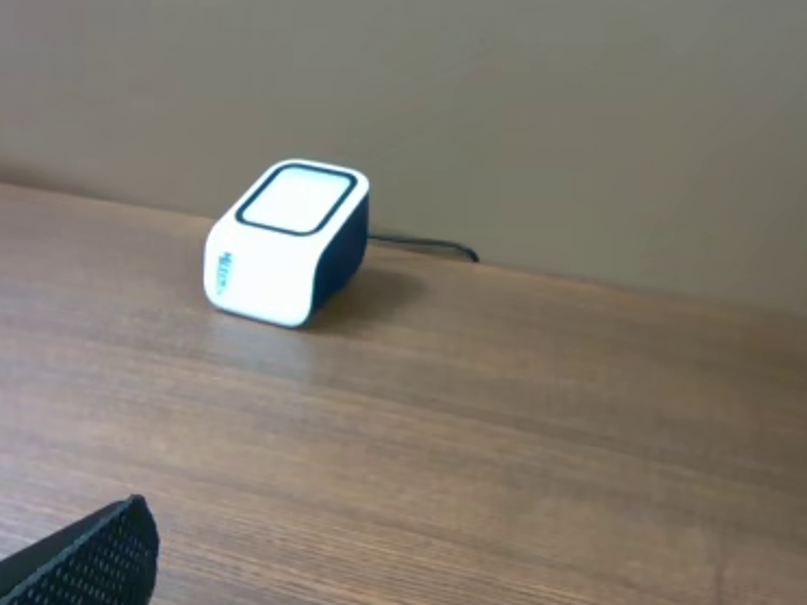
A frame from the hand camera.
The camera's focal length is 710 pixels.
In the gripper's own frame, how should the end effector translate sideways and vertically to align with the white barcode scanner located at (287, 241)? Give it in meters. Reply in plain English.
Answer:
It's 0.148m left and 0.110m down.
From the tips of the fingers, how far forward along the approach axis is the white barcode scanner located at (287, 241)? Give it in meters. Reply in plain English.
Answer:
0.388m.
